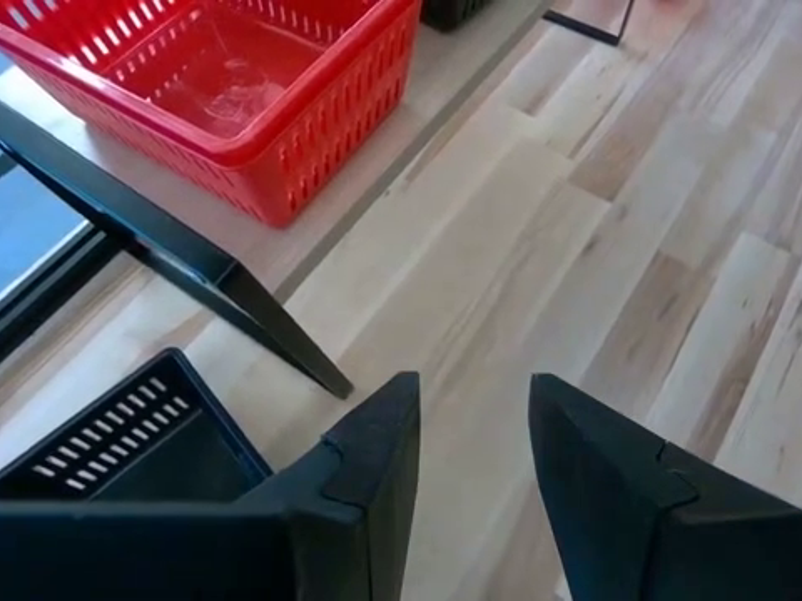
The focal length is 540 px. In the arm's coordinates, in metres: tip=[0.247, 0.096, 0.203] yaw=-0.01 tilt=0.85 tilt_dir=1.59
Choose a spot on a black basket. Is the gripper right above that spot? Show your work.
Black basket: pixel (114, 443)
Where the gripper would land: (465, 529)
Gap right in the image ≈ -0.198 m
Gap up in the image ≈ 0.041 m
Image right, in the arm's axes = (cos(yaw), sin(yaw)) = (cos(-0.01), sin(-0.01)) = (1.000, -0.010)
Image up, in the arm's axes = (-sin(yaw), cos(yaw)) = (0.010, 1.000)
Move = gap right · image right + gap up · image up = -0.198 · (1.000, -0.010) + 0.041 · (0.010, 1.000) = (-0.198, 0.043) m
Target = tip + move = (0.247, 0.096) + (-0.198, 0.043) = (0.049, 0.139) m
Length of the move = √((-0.198)² + 0.043²) = 0.203 m
Lined up (within 0.02 m)? 0.203 ≥ 0.02, so no
